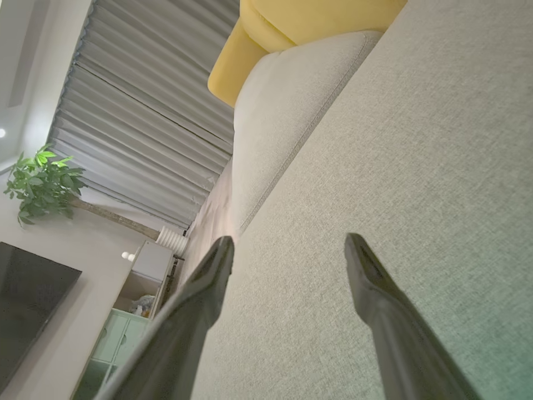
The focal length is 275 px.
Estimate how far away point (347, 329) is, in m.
0.182
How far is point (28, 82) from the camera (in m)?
2.923
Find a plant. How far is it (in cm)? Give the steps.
Position in the image: (43, 183)
Endpoints: (38, 150), (49, 215)
Apparent size = sqrt((49 - 38)^2 + (215 - 150)^2) = 66 px
Actual size: about 70.2 cm
Distance = focal length * actual size / apparent size = 275 * 70.2 / 66 = 292.5 cm
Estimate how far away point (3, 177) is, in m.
2.975
